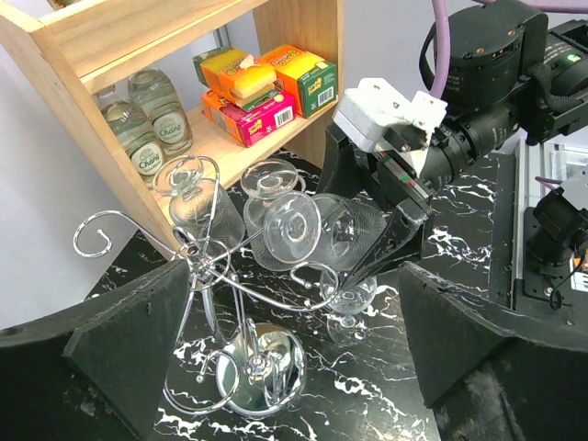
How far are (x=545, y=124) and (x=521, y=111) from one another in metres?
0.022

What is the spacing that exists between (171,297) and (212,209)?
0.228m

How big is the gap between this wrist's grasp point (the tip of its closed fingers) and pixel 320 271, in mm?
528

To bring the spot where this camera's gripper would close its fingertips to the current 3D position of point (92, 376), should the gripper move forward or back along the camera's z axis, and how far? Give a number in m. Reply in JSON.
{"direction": "back", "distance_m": 0.071}

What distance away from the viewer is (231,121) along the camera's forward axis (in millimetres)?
566

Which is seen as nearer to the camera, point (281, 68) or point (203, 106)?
point (281, 68)

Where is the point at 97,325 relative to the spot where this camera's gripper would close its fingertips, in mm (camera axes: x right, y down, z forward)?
(-43, 4, -69)

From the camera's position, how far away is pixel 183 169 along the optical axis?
1.231ft

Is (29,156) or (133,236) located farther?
(133,236)

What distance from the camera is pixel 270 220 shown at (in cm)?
28.4

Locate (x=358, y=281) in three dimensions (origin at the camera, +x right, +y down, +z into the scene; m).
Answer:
(0.058, 0.053, 0.331)

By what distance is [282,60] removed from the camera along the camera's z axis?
604 mm

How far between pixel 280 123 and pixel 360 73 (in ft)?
1.089

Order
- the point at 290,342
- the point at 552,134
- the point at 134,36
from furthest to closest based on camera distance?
the point at 290,342 → the point at 134,36 → the point at 552,134

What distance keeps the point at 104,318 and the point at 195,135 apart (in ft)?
1.884

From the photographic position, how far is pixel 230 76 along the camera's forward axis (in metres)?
0.545

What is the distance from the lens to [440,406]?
0.105m

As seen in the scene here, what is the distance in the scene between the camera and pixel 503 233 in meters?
0.683

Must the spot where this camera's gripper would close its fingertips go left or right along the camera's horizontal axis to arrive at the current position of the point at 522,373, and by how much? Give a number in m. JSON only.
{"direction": "right", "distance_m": 0.045}

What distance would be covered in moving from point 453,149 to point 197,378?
0.504m

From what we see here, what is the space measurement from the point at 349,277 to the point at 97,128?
11.43 inches

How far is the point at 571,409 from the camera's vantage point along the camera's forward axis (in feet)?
0.193

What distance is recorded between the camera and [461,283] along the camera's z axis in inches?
24.60

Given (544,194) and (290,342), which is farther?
(544,194)

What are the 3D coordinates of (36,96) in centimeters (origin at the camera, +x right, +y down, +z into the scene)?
(-37.7, -18.6, 51.6)

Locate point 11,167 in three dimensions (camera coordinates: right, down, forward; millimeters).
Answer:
(-407, -81, 508)

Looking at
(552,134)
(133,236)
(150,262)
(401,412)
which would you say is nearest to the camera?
(552,134)
